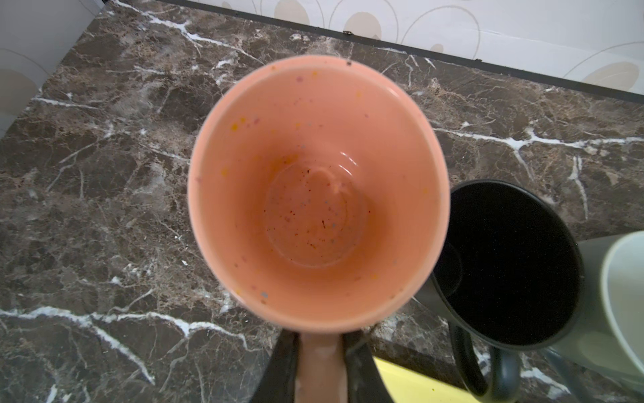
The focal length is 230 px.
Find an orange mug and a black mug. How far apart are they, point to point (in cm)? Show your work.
Orange mug: at (318, 183), depth ≈ 13.6 cm
Black mug: at (504, 286), depth ≈ 16.9 cm
Offset across the image ≈ 15.5 cm
Depth offset = 16.9 − 13.6 = 3.3 cm
Distance = √(offset across the image² + depth offset²) = √(15.5² + 3.3²) = 15.8 cm
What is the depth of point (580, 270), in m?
0.125
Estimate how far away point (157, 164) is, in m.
0.265
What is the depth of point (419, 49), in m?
0.323
